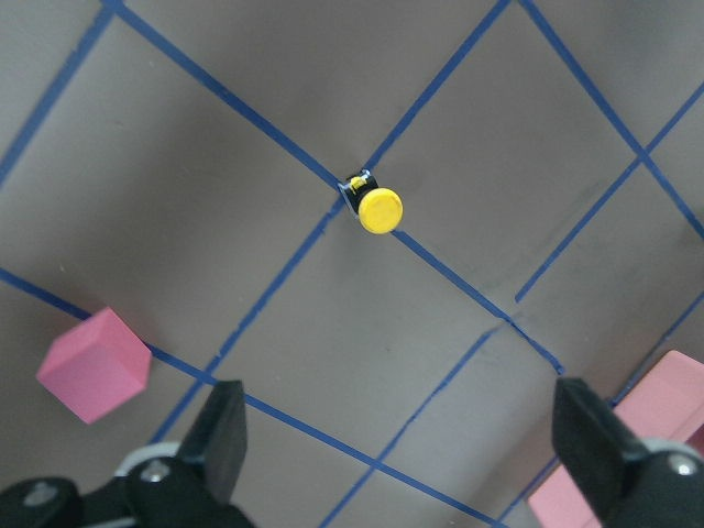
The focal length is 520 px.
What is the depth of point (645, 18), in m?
0.509
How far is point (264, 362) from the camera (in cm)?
53.8
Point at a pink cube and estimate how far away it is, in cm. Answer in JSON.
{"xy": [94, 369], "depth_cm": 42.8}
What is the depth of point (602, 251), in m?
0.603
